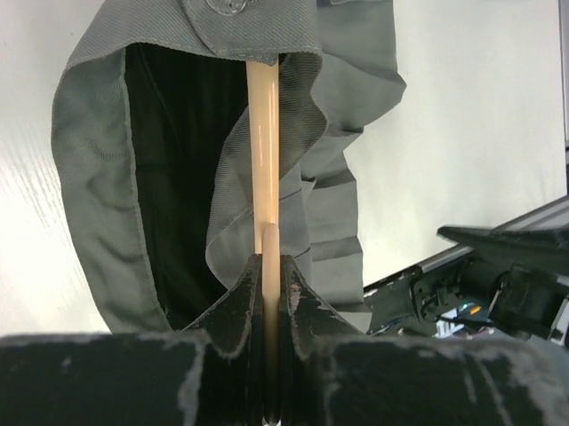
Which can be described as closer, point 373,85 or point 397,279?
point 373,85

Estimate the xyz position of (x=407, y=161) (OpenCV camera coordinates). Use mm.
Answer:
(161, -68, 504)

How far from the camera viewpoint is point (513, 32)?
53.2 cm

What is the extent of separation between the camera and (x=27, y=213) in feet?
1.170

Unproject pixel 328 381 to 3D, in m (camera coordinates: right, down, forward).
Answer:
(0.004, 0.014, 0.032)

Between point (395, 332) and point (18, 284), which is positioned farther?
point (395, 332)

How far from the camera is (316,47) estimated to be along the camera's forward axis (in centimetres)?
12.7

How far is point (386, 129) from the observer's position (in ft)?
1.587

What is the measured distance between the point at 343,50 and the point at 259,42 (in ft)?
1.103

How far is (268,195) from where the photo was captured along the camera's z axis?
0.150 meters

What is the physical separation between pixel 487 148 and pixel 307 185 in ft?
0.947

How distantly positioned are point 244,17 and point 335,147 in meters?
0.332

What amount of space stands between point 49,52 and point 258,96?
30.7 cm

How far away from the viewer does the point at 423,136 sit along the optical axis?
506 mm

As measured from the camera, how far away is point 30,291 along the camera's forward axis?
36.9 cm

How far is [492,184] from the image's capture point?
1.861 ft

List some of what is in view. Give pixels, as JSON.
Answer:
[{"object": "hanger", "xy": [263, 151]}]

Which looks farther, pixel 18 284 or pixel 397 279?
pixel 397 279
